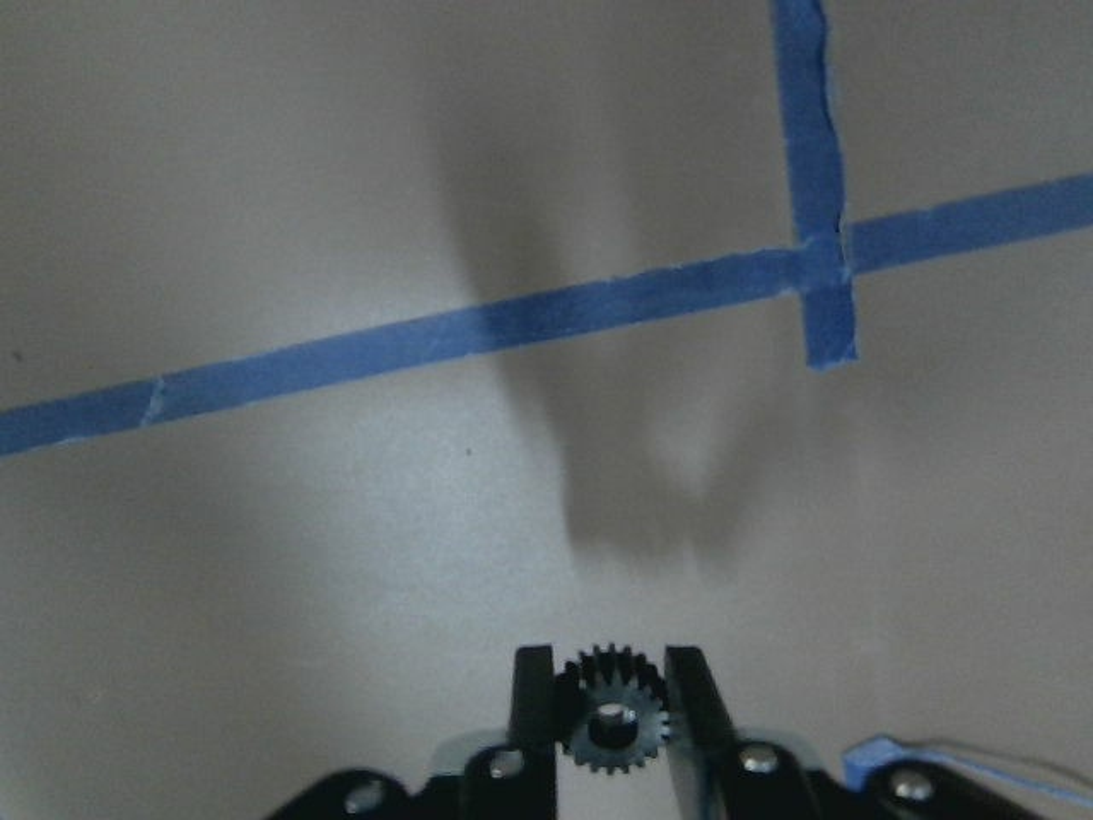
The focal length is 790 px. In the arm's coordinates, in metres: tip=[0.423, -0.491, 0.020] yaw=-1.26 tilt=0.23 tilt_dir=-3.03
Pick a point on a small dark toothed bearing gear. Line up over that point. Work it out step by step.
Small dark toothed bearing gear: at (615, 726)
Where the gripper would land: (608, 696)
Gap right in the image ≈ 0.001 m
Gap up in the image ≈ 0.001 m
Image right, in the arm's axes = (cos(yaw), sin(yaw)) = (cos(-1.26), sin(-1.26)) = (0.306, -0.952)
Image up, in the arm's axes = (-sin(yaw), cos(yaw)) = (0.952, 0.306)
Move = gap right × image right + gap up × image up = 0.001 × (0.306, -0.952) + 0.001 × (0.952, 0.306) = (0.001, -0.001) m
New position = tip + move = (0.423, -0.491) + (0.001, -0.001) = (0.424, -0.492) m
Length of the move = √(0.001² + (-0.001)²) = 0.001 m
Lined up already (within 0.02 m)? 0.001 < 0.02, so yes
